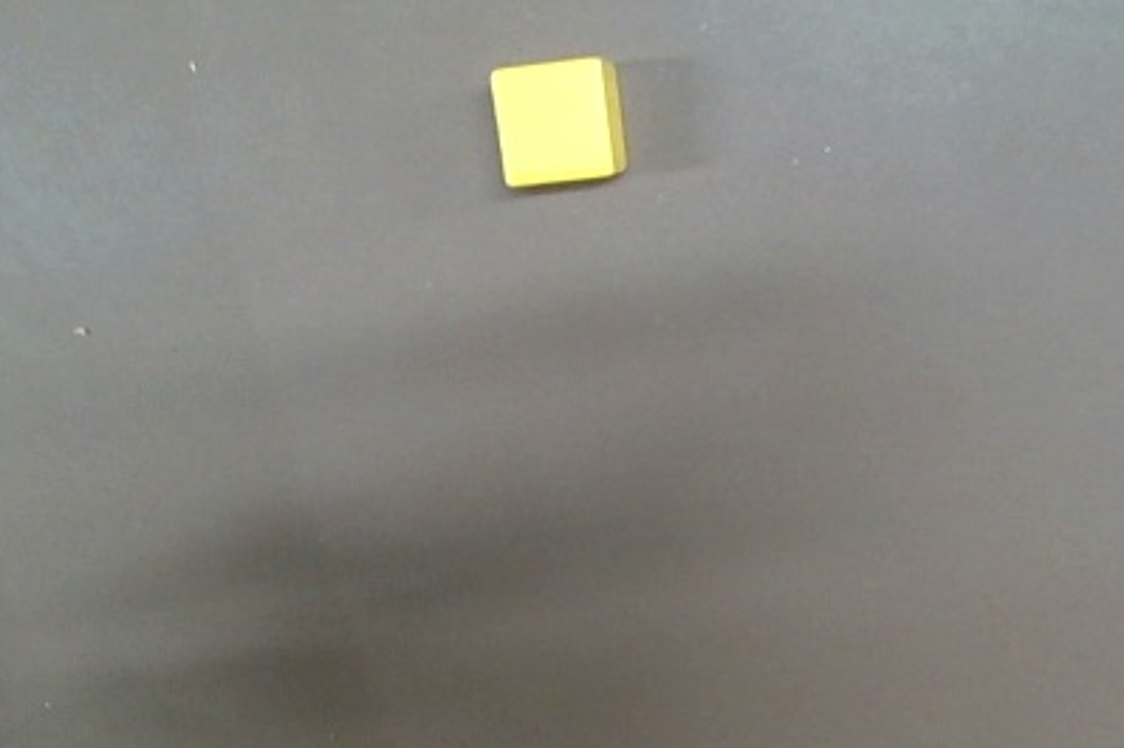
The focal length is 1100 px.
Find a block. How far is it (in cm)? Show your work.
Location: (560, 122)
Edges: (551, 63), (566, 184)
Size in pixels = sqrt((566 - 551)**2 + (184 - 63)**2) = 122 px
True size ~ 5.1 cm
Depth = focal length * true size / size in pixels = 1100 * 5.1 / 122 = 46.0 cm
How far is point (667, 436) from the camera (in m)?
0.576
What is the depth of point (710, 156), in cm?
52.7
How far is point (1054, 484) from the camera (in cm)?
56.7
